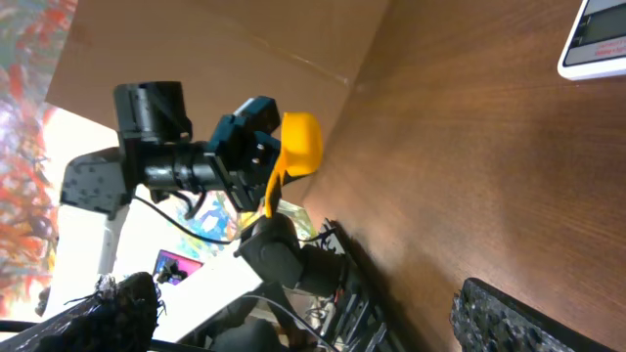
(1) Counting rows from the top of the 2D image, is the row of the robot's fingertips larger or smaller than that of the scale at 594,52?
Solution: larger
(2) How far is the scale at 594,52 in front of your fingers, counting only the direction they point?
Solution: 16.4 centimeters
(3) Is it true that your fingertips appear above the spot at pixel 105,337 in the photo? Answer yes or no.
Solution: yes
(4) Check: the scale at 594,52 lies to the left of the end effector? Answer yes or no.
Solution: no
